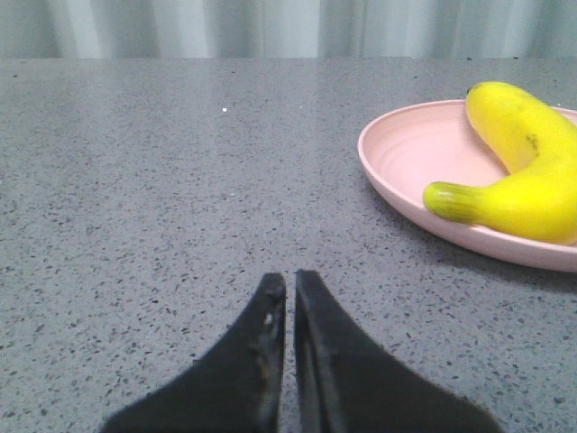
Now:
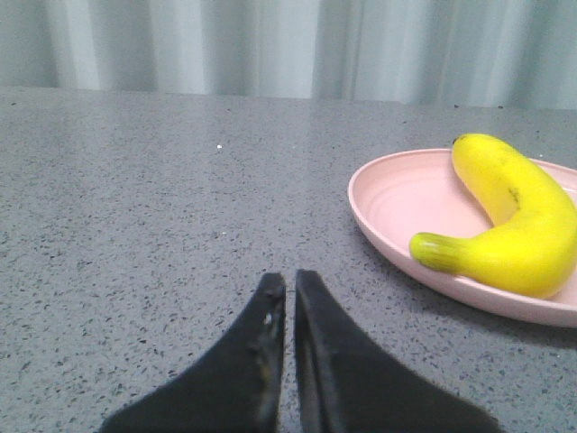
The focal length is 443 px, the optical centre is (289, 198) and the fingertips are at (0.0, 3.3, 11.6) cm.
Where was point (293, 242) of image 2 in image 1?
[303, 200]
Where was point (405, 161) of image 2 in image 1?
[417, 114]
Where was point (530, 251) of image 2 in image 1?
[551, 196]
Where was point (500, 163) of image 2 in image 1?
[517, 110]
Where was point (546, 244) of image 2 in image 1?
[568, 188]
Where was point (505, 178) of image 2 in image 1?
[522, 125]
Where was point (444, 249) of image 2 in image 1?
[459, 197]
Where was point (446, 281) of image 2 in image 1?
[462, 232]
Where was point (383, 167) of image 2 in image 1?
[394, 121]
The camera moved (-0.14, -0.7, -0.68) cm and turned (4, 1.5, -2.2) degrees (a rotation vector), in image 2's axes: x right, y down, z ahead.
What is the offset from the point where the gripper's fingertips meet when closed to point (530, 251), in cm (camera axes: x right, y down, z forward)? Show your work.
Match in image 1: (551, 196)
Lens distortion: small, but the point shifts too little to triangulate reliably
Depth ~ 21.0 cm
Right of the camera = (x - centre x) * depth / focal length = (530 - 289) * 21.0 / 443 = 11.4 cm
Down from the camera = (y - centre y) * depth / focal length = (251 - 198) * 21.0 / 443 = 2.5 cm
From the fingertips = (right, down, depth) - fingertips = (11.4, 2.5, 21.0) - (0.0, 3.3, 11.6) = (11.4, -0.8, 9.4) cm
If I closed now, would that point be between the fingertips? no
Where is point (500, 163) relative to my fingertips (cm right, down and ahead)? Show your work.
Match in image 1: (517, 110)
Lens distortion: small
Corrected for the turn = (517, 110) rotated by (-4, -1.5, 2.2) degrees = (503, 151)
Shift in y = 151 - 163 = -12 px
Pixels from centre = 151 - 198 = -47 px
Depth = (focal length * move down - pixels from centre * move ahead) / shift = (443 * (-0.7) - (-47) * (-0.68)) / (-12) = (-310.1 - 31.96) / (-12) = -342.06 / (-12) = 28.5 cm
Right of the camera = (x - centre x) * depth / focal length = (500 - 289) * 28.5 / 443 = 13.6 cm
Down from the camera = (y - centre y) * depth / focal length = (163 - 198) * 28.5 / 443 = -2.3 cm
From the fingertips = (right, down, depth) - fingertips = (13.6, -2.3, 28.5) - (0.0, 3.3, 11.6) = (13.6, -5.6, 16.9) cm
If I closed now, would that point be between the fingertips? no
